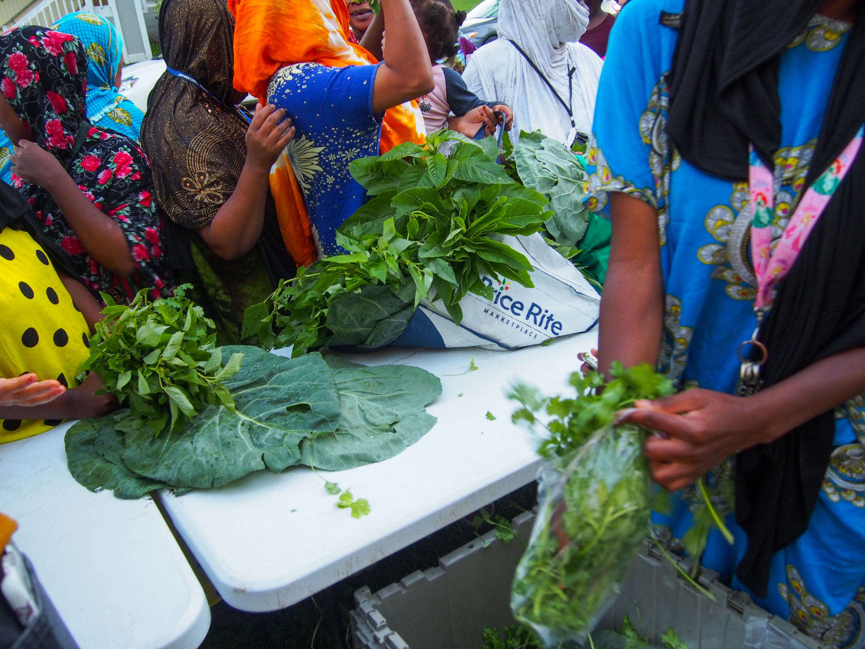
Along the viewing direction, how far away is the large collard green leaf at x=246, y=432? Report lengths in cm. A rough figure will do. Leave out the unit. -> 114
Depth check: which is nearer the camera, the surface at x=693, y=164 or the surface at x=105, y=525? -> surface at x=693, y=164
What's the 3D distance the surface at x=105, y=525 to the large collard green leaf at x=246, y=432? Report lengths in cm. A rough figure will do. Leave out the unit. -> 22
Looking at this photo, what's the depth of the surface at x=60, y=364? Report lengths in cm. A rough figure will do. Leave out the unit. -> 125
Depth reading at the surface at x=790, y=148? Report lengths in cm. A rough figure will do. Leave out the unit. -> 83
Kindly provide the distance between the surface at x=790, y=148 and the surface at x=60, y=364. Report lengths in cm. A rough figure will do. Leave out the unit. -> 107
